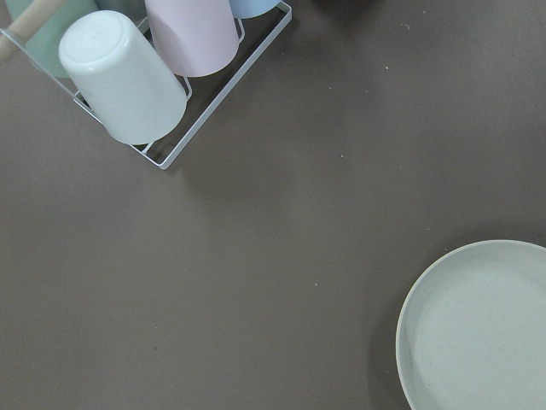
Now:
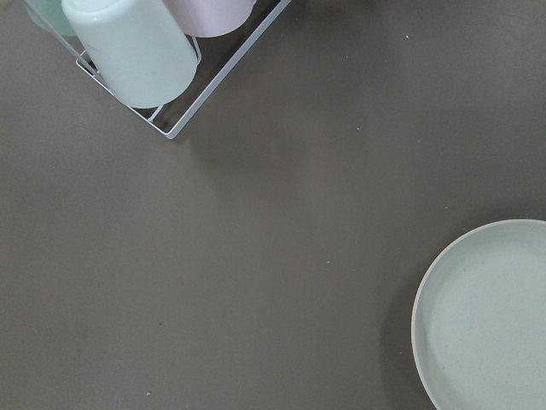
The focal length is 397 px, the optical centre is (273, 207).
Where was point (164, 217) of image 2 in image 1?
[158, 244]
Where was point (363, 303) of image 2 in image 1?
[351, 324]
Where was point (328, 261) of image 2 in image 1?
[316, 284]
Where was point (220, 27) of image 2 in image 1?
[207, 68]
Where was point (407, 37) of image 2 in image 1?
[386, 68]
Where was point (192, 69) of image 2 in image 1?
[182, 106]
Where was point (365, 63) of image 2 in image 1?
[347, 94]
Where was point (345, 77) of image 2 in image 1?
[328, 107]
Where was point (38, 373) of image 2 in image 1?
[39, 399]
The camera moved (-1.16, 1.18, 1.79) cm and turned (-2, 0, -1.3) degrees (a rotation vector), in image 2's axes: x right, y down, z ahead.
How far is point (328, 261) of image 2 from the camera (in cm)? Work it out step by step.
In image 1: (316, 284)
Lens distortion: small
With the camera's turn undone = (316, 284) rotated by (2, 0, 1.3) degrees = (314, 271)
Parallax in x = 314 - 328 = -14 px
Pixels from centre = 314 - 273 = 41 px
Depth = (focal length * move right - pixels from centre * move ahead) / parallax = (397 * (-1.16) - 41 * 1.79) / (-14) = (-460.52 - 73.39) / (-14) = -533.91 / (-14) = 38.1 cm
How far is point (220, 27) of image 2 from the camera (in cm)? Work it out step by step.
In image 1: (207, 68)
Lens distortion: small
With the camera's turn undone = (207, 68) rotated by (2, 0, 1.3) degrees = (210, 51)
Parallax in y = 51 - 27 = 24 px
Pixels from centre = 51 - 207 = -156 px
Depth = (focal length * move down - pixels from centre * move ahead) / parallax = (397 * 1.18 - (-156) * 1.79) / 24 = (468.46 - (-279.24)) / 24 = 747.7 / 24 = 31.2 cm
